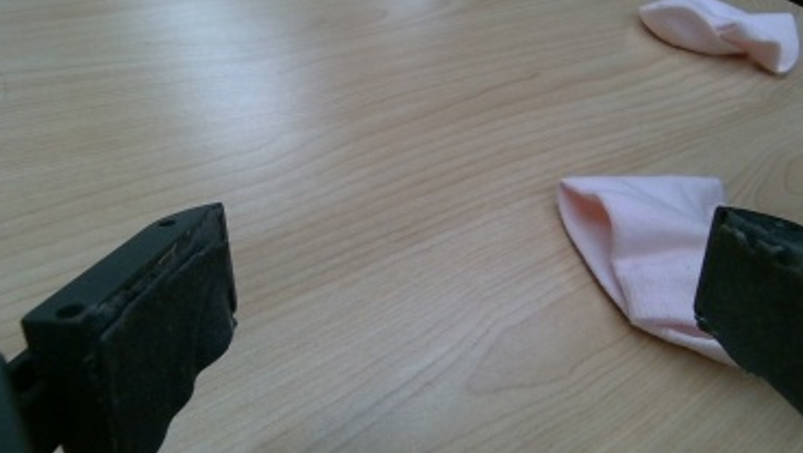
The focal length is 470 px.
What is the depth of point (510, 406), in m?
0.137
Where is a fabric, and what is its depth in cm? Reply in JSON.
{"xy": [701, 25], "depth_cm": 32.0}
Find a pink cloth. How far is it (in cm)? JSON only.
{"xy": [638, 218], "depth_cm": 17.8}
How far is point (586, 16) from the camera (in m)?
0.348
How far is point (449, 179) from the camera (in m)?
0.201
